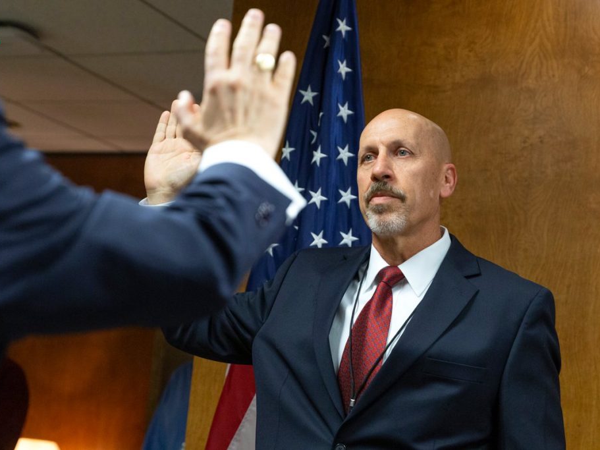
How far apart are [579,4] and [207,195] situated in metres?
2.47

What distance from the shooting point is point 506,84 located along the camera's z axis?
289cm

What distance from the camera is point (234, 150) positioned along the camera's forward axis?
0.85 metres

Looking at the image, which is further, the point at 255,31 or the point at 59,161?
the point at 59,161

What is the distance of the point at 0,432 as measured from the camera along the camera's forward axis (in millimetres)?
4134

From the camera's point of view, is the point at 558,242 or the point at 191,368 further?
the point at 191,368

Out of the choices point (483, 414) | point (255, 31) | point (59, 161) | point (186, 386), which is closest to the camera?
point (255, 31)

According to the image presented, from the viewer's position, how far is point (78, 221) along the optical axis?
27.5 inches

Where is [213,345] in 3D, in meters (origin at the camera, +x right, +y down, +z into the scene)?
(-0.22, 0.31, 2.05)

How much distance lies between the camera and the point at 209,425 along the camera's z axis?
3.04 metres

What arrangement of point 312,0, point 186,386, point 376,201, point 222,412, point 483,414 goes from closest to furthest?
point 483,414, point 376,201, point 222,412, point 312,0, point 186,386

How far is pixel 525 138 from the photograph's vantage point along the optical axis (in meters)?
2.82

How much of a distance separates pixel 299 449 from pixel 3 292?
1.25 meters

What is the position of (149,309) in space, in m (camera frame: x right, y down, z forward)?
(-0.14, 0.08, 0.75)

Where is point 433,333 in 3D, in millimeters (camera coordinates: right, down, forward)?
(307, 251, 1844)

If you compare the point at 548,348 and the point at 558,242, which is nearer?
the point at 548,348

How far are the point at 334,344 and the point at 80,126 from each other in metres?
4.36

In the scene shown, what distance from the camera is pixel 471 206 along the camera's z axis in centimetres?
284

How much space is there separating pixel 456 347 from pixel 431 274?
0.29 metres

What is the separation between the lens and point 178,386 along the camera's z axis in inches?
217

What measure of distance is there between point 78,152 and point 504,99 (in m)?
4.62

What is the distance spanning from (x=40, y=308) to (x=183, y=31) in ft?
11.3

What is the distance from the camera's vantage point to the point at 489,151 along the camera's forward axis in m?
2.85
